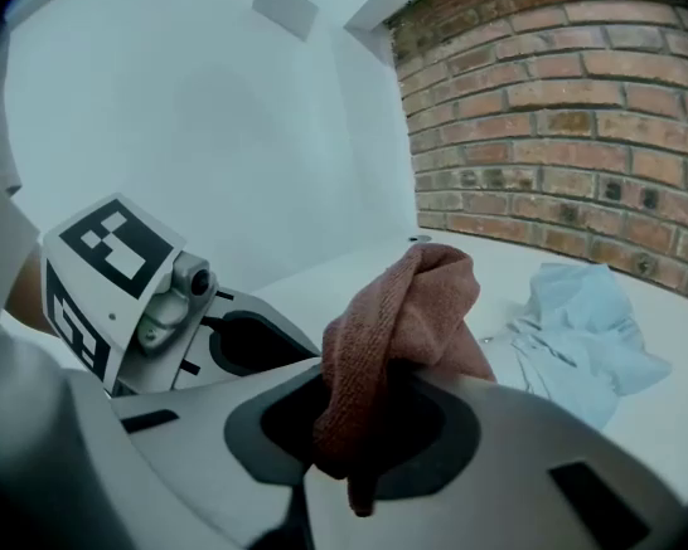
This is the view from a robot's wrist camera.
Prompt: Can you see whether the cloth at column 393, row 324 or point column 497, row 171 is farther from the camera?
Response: Point column 497, row 171

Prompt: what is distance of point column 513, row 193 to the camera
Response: 31.1 cm

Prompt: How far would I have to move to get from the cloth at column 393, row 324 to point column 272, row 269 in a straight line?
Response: 43.2 cm

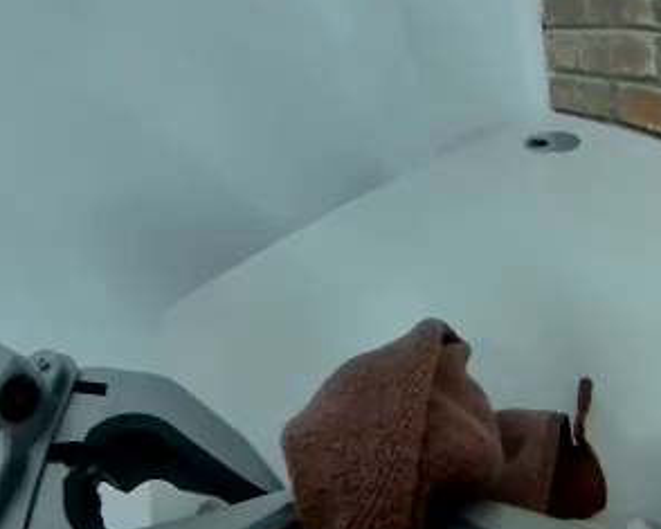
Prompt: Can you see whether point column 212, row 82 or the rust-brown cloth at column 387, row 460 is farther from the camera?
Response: Point column 212, row 82

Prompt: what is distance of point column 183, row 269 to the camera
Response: 44.7 cm

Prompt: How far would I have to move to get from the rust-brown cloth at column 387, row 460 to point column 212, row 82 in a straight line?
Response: 41.2 cm

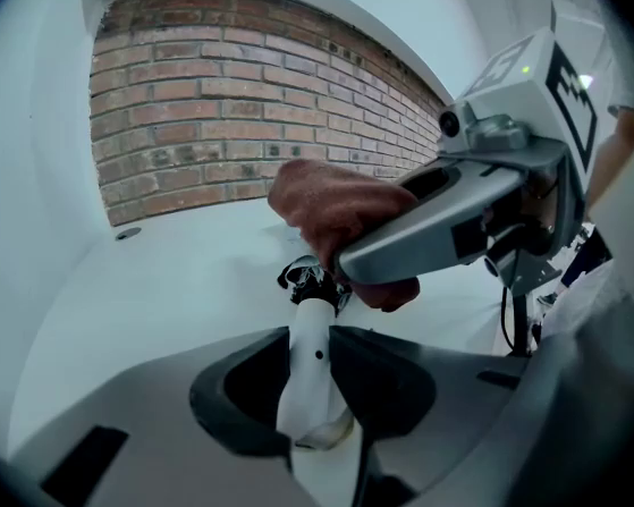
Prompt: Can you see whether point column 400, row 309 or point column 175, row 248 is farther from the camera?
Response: Point column 175, row 248

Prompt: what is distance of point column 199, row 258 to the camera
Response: 22.9 cm

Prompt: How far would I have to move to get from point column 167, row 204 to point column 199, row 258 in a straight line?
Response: 29.8 cm

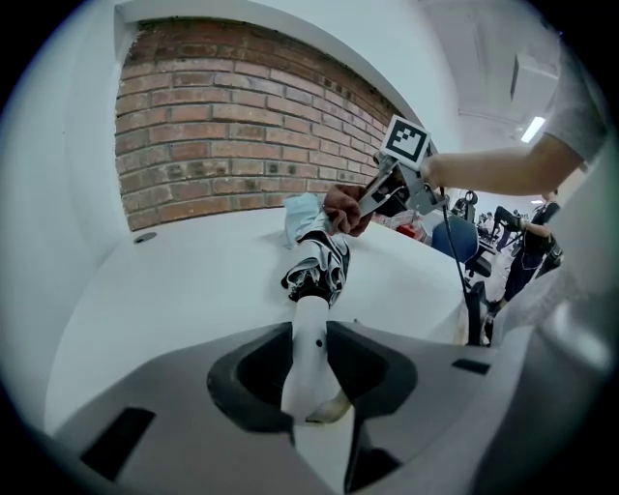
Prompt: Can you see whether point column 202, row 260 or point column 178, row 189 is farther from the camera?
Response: Point column 178, row 189

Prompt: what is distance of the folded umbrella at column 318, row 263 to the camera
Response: 14.6 cm

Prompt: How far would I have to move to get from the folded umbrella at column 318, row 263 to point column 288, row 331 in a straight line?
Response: 7.1 cm

